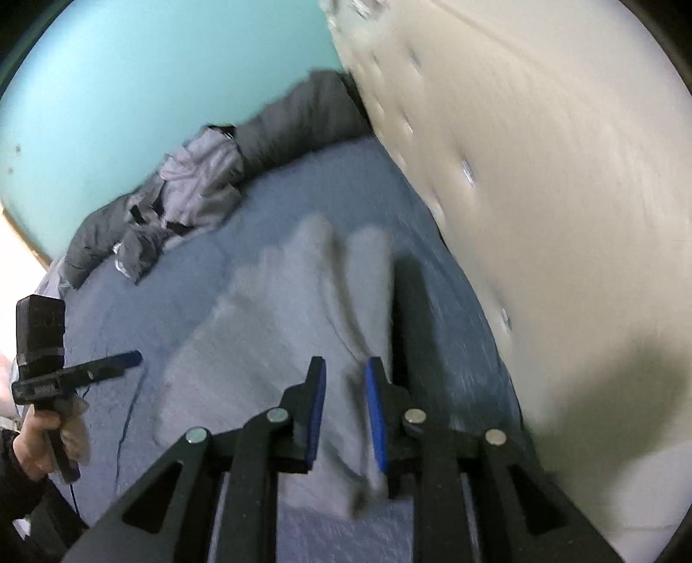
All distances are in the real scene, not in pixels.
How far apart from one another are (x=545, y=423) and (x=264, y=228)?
24.43 inches

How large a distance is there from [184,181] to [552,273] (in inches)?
38.54

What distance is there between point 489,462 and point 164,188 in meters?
1.104

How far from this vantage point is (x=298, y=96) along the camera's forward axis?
63.6cm

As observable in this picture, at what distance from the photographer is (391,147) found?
0.519 metres

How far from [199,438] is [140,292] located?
2.666ft

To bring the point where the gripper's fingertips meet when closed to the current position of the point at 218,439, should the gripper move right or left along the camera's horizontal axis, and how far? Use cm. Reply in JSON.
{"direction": "left", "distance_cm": 4.1}

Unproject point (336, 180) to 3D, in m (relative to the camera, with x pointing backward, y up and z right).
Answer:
(-0.603, 0.274, -0.020)

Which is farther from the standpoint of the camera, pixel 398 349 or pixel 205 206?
pixel 205 206

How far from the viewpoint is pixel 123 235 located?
0.879 m

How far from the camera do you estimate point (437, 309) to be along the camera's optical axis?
0.975ft

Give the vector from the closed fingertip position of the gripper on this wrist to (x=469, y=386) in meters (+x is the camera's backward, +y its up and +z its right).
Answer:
(-0.098, -0.055, 0.121)

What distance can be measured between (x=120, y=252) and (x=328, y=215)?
74.5 centimetres

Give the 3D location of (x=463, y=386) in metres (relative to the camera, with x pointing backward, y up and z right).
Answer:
(-0.230, -0.091, 0.117)

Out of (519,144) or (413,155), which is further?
(413,155)

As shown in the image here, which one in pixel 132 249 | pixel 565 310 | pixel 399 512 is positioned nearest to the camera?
pixel 565 310

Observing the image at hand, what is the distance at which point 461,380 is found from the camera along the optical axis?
0.772 feet

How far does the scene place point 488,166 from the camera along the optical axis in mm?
152

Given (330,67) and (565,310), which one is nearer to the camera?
(565,310)

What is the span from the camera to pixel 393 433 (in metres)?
0.074

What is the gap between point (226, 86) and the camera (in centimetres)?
81.0

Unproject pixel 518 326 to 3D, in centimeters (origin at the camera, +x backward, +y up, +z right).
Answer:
(-17.4, -2.6, 13.6)

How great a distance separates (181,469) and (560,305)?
182mm

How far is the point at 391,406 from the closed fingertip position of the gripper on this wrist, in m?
0.045

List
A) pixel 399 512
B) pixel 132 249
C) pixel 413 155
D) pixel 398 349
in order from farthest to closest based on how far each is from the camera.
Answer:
pixel 132 249
pixel 413 155
pixel 398 349
pixel 399 512

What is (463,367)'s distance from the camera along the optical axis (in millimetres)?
243

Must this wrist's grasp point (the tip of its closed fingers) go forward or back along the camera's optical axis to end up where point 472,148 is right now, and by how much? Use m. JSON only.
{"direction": "forward", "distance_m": 0.035}
